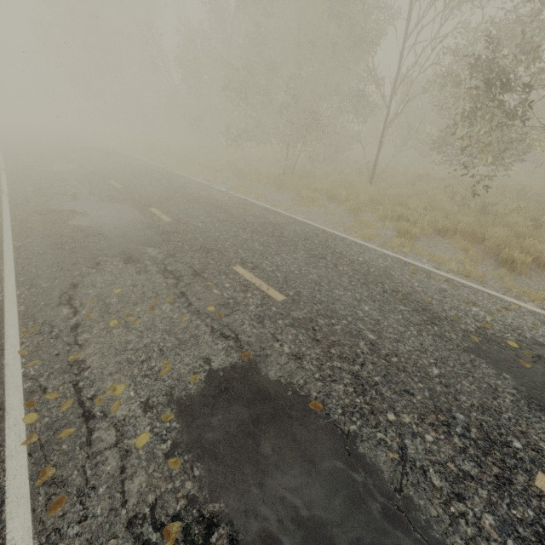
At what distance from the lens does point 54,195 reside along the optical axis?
10.1m

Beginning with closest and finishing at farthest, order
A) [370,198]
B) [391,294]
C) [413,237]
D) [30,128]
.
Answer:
[391,294], [413,237], [370,198], [30,128]

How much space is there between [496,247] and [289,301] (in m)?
6.13

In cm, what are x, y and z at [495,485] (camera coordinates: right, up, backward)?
(199, -190, -243)

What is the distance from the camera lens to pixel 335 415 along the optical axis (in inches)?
116

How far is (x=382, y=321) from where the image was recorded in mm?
4359

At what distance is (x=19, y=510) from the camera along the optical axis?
228 centimetres

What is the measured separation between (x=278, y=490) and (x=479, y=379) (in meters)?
2.82

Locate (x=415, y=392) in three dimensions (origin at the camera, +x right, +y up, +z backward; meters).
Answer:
(1.70, -1.42, -3.23)

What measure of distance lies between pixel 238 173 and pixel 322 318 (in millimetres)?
11973

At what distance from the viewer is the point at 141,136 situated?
3142 centimetres

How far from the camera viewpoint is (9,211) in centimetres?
865

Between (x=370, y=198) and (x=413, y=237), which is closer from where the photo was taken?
(x=413, y=237)

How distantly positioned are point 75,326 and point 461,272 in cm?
789

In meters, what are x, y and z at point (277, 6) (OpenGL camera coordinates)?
(0.29, 16.37, -16.77)

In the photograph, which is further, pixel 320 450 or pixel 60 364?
pixel 60 364

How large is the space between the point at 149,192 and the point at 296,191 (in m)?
5.96

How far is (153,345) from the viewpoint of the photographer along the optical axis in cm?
381

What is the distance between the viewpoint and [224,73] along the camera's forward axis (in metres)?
20.1

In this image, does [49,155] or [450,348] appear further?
[49,155]

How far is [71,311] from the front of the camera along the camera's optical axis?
445cm

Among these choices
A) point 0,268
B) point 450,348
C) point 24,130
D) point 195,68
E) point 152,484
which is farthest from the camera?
point 24,130
